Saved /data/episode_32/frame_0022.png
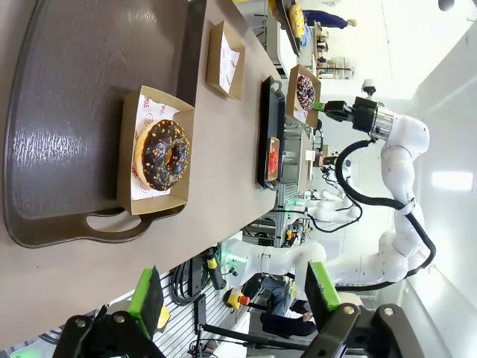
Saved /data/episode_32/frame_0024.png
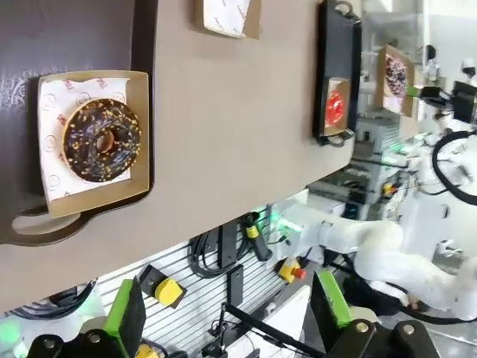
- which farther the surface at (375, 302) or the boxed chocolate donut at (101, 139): surface at (375, 302)
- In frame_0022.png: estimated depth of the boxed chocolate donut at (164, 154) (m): 0.32
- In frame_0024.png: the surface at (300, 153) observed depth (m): 0.74
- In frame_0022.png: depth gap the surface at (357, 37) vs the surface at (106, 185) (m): 3.78
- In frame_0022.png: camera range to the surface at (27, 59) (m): 0.17
